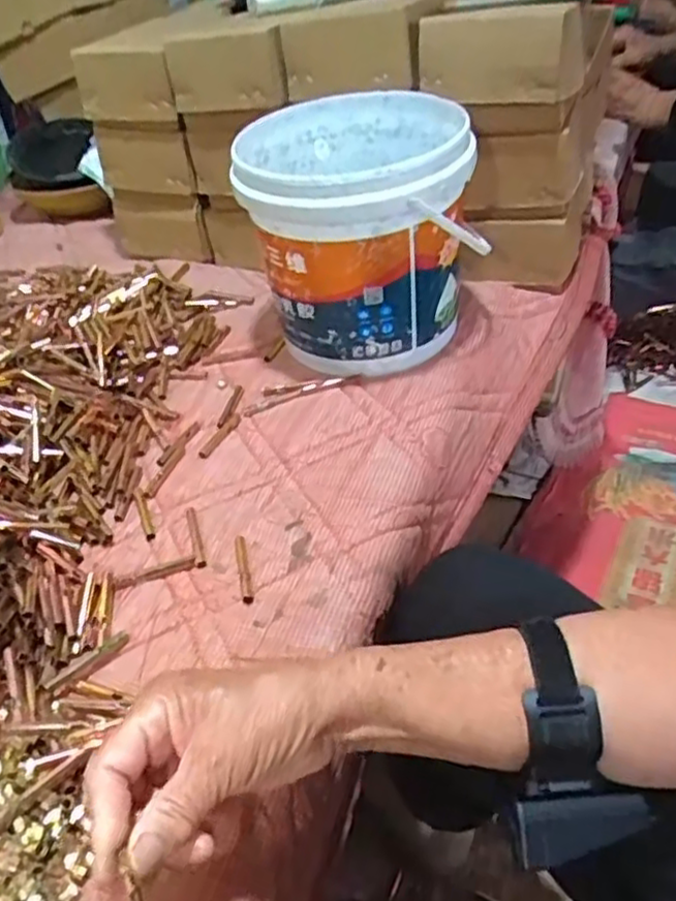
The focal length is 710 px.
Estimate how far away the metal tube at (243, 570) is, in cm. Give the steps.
Edges: (239, 535), (249, 604)
Real span ≈ 5.0 cm
Span in pixels = √((249 - 239)² + (604 - 535)²) = 70 px
Distance = focal length · real span / span in pixels = 710 · 5.0 / 70 = 50.7 cm
